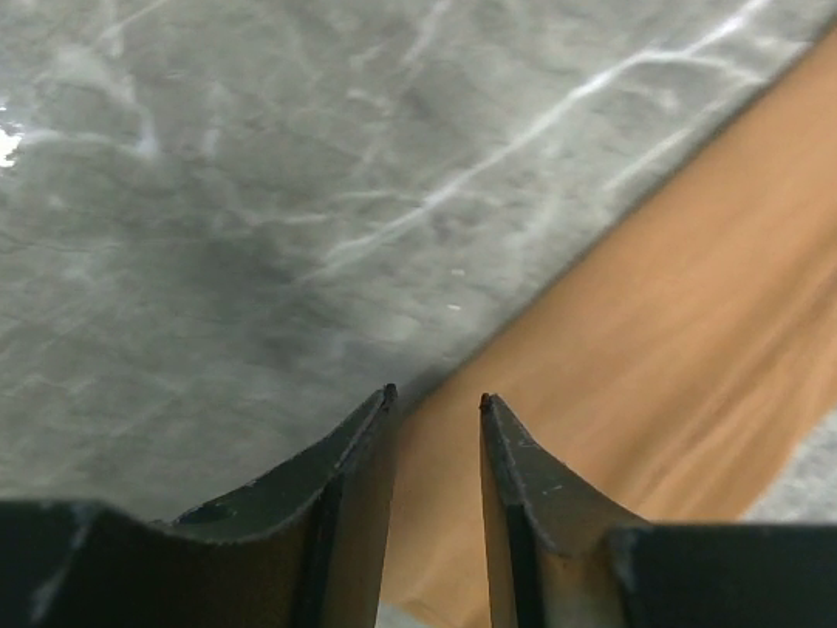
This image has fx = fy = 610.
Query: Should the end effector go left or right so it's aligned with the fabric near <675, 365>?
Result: right
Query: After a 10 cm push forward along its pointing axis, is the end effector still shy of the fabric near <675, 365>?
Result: no
